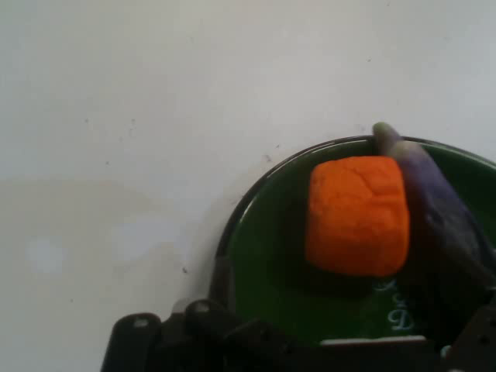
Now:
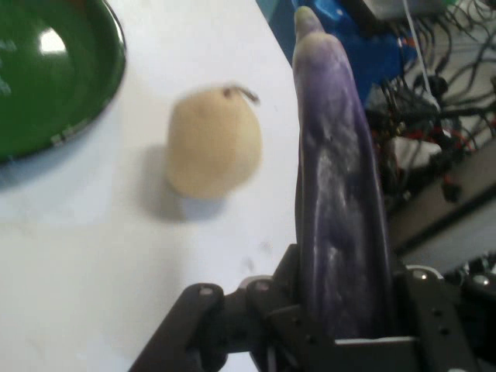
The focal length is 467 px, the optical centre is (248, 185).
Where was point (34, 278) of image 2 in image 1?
out of view
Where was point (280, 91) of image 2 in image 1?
out of view
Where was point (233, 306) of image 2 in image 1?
moved
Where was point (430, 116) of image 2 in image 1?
out of view
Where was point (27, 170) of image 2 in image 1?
out of view
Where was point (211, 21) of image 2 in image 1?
out of view
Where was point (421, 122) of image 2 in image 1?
out of view
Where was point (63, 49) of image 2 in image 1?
out of view
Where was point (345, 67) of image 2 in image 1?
moved
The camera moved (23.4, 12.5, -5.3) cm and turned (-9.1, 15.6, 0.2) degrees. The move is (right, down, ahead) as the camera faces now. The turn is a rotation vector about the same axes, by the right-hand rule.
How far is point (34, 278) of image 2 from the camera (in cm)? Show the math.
Same point in image 1: out of view, so can't triangulate
Estimated depth ≈ 28.3 cm
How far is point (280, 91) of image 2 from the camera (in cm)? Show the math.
Same point in image 1: out of view, so can't triangulate
Estimated depth ≈ 43.7 cm
